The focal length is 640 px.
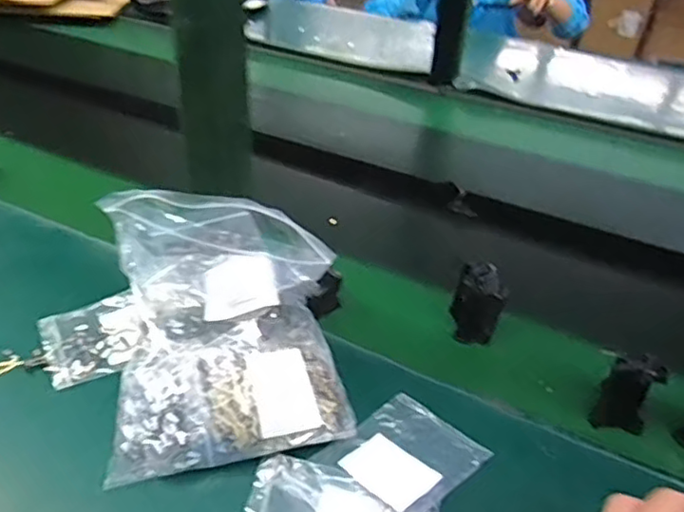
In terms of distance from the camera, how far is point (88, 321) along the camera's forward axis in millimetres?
632

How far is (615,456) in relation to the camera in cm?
54.6

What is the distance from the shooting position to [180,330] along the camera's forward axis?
1.949ft

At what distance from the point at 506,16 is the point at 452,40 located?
3.069 ft

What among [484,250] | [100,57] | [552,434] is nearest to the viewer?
[552,434]

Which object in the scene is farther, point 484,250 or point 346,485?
point 484,250

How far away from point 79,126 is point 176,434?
76.6cm

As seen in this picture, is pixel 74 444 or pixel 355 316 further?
pixel 355 316

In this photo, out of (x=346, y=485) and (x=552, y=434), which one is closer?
(x=346, y=485)

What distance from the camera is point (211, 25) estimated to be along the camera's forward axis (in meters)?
0.462

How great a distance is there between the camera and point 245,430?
1.666ft

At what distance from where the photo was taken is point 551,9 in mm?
1855

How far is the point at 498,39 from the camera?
196.9 cm

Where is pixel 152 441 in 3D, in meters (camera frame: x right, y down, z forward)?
(-0.152, 0.149, 0.500)

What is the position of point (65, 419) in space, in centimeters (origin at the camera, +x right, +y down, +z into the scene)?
(-24.4, 14.4, 54.4)

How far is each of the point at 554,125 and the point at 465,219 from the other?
0.325 m

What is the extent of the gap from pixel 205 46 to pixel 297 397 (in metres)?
0.288

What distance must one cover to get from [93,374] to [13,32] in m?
1.056

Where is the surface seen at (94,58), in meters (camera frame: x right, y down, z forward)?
(-0.488, -0.389, 1.227)

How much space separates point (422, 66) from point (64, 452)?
0.935 metres

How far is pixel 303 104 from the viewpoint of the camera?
1124 mm

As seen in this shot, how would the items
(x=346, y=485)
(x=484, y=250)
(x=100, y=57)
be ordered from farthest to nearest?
(x=100, y=57) > (x=484, y=250) > (x=346, y=485)

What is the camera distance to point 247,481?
504 mm
